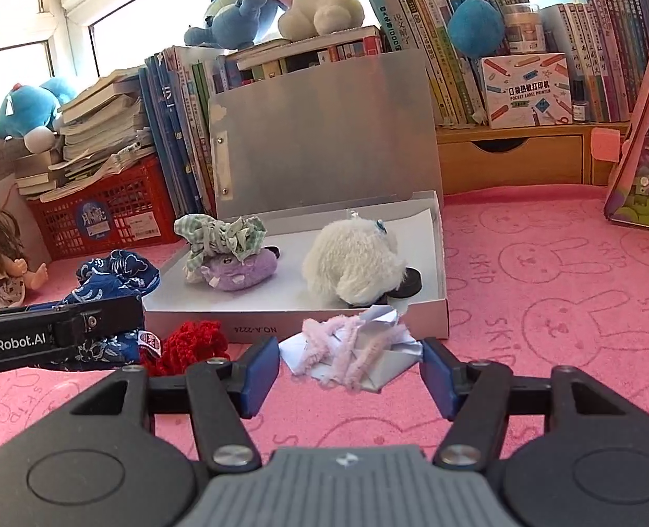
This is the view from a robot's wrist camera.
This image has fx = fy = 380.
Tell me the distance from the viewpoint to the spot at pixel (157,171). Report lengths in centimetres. around 55.6 cm
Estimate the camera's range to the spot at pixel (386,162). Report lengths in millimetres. around 465 mm
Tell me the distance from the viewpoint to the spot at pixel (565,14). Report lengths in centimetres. around 35.3 cm
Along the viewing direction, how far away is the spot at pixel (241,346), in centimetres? around 31.1 cm
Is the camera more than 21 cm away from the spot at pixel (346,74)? yes
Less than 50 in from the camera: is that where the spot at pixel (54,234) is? yes
